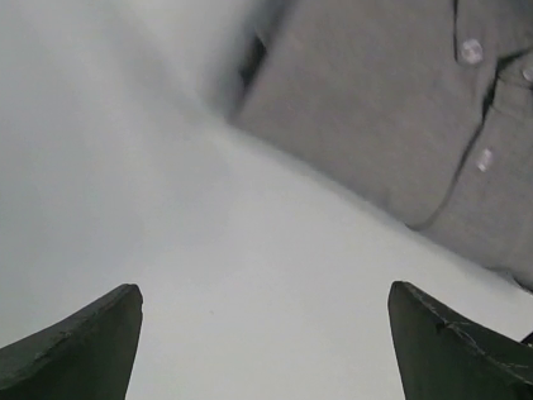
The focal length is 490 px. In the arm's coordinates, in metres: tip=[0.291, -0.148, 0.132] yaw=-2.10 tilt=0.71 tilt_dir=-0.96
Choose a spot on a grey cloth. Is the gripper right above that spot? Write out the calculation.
Grey cloth: at (457, 72)
Where the gripper would land: (188, 212)
Gap right in the picture ≈ 0.144 m
Gap up in the picture ≈ 0.070 m
Picture right, in the arm's axes = (cos(yaw), sin(yaw)) = (cos(-2.10), sin(-2.10)) = (-0.505, -0.863)
Picture up, in the arm's axes = (-sin(yaw), cos(yaw)) = (0.863, -0.505)
Move = gap right × picture right + gap up × picture up = 0.144 × (-0.505, -0.863) + 0.070 × (0.863, -0.505) = (-0.012, -0.160) m
New position = tip + move = (0.291, -0.148) + (-0.012, -0.160) = (0.279, -0.308) m
Distance to move = √((-0.012)² + (-0.160)²) = 0.160 m
Lined up (within 0.02 m)? 0.160 ≥ 0.02, so no
